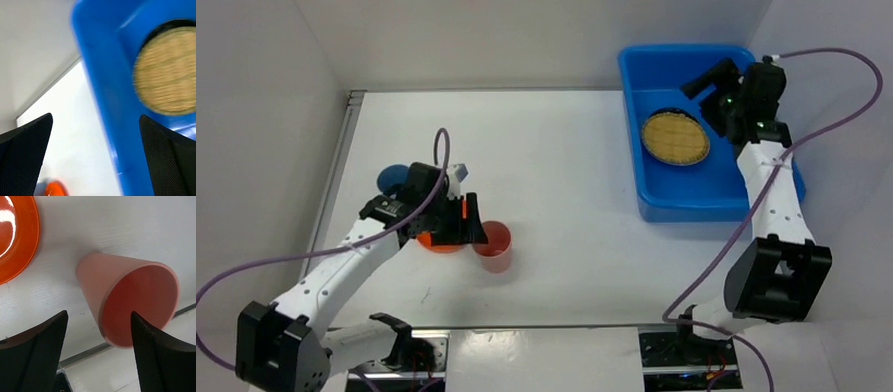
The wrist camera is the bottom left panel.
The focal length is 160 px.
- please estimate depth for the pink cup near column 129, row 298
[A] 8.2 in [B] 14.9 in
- [A] 8.2 in
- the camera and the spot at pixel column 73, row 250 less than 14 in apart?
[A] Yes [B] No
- [A] Yes
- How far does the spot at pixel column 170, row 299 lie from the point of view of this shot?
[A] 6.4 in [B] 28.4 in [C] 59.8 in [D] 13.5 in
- [A] 6.4 in
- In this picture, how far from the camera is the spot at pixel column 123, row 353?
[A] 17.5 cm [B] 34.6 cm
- [B] 34.6 cm
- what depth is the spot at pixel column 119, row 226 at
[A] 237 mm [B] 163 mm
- [A] 237 mm
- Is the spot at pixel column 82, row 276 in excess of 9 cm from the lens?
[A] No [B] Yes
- [B] Yes
